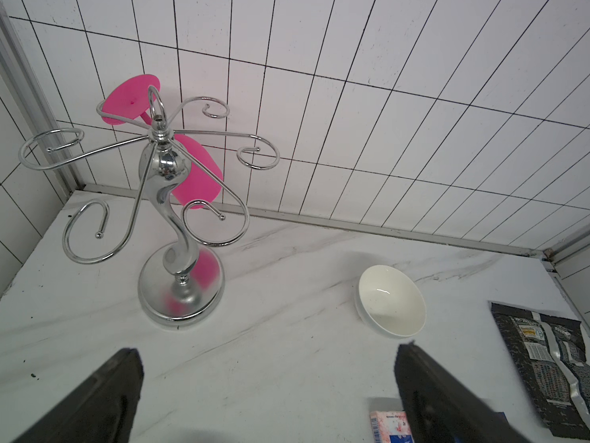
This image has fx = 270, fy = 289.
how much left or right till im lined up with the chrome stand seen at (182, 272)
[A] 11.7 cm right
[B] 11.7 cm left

B

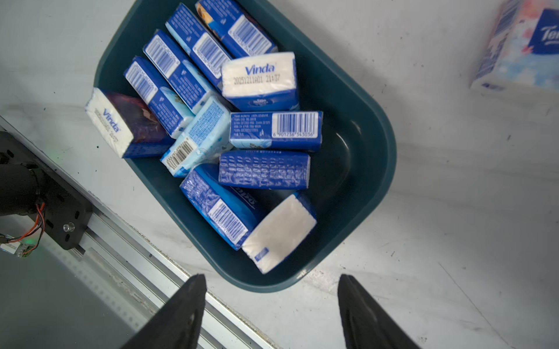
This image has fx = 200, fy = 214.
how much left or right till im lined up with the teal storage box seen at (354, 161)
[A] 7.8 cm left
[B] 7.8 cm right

B

